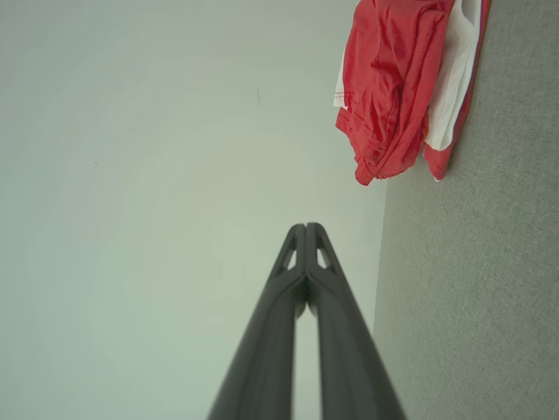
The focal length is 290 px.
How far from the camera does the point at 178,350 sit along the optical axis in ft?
2.54

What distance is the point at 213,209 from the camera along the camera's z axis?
624 mm

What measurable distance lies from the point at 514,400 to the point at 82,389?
1.04 meters

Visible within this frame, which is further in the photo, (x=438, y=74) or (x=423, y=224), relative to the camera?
(x=423, y=224)

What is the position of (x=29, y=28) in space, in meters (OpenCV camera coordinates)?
(-0.401, -0.291, 0.458)

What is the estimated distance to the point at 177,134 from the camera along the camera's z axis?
1.827 feet

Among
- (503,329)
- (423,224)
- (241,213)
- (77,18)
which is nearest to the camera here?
(503,329)

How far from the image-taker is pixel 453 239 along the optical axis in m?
0.23

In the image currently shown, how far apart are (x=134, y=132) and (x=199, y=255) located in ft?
0.96

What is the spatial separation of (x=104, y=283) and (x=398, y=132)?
0.73 m

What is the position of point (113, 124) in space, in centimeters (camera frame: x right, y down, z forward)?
(-30.8, -16.0, 54.8)

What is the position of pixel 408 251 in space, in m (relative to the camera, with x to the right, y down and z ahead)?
(0.158, 0.050, 0.340)

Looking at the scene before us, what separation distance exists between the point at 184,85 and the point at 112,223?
337mm

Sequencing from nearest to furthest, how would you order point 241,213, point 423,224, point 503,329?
point 503,329, point 423,224, point 241,213

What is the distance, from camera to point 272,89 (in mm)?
503

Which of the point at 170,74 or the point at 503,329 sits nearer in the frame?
the point at 503,329

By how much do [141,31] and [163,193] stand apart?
292 millimetres

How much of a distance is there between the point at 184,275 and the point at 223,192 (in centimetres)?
23.4

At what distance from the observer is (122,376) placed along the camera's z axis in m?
0.81

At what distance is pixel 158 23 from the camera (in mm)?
456

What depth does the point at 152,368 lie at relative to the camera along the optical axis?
0.80 metres

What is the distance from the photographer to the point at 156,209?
0.62 m

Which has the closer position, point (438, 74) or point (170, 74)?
point (438, 74)
